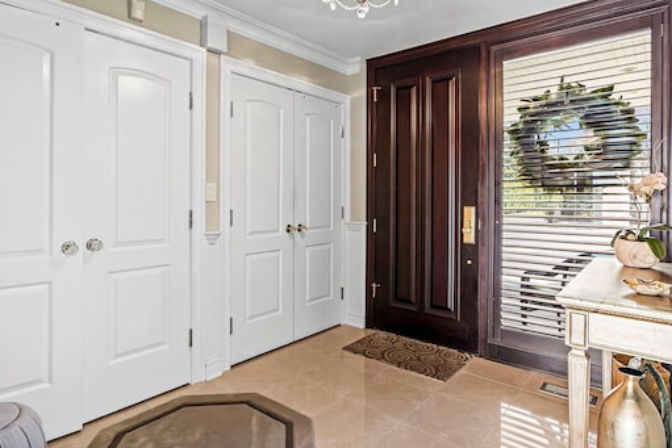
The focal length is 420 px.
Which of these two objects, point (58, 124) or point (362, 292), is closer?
point (58, 124)

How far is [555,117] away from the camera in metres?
2.85

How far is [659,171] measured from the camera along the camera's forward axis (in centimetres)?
250

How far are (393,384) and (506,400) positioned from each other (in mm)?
700

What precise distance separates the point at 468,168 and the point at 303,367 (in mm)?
1964

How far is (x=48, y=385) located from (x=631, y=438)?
8.39ft

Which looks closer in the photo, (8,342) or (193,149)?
(8,342)

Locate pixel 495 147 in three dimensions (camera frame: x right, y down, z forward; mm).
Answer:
(1189, -569, 3135)

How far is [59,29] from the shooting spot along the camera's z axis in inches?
84.2

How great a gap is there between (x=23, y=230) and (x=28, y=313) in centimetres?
41

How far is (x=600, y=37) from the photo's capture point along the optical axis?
8.92 feet

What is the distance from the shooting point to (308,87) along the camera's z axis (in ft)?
11.8

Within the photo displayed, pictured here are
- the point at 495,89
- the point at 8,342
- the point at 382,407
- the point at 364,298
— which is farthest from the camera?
the point at 364,298

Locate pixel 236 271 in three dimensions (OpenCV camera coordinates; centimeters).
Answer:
(-74, 35, 310)

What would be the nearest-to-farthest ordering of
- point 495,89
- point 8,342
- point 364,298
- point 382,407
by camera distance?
point 8,342
point 382,407
point 495,89
point 364,298

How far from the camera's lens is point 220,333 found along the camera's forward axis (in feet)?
9.71

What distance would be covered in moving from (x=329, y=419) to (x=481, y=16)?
2.85 meters

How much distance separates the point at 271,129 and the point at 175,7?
1.04m

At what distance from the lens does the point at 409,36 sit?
3.32m

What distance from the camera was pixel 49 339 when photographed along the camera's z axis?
2137 millimetres

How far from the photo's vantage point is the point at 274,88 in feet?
10.9

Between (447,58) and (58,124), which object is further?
(447,58)

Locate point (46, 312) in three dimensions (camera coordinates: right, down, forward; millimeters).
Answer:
(-1468, 448, 2130)
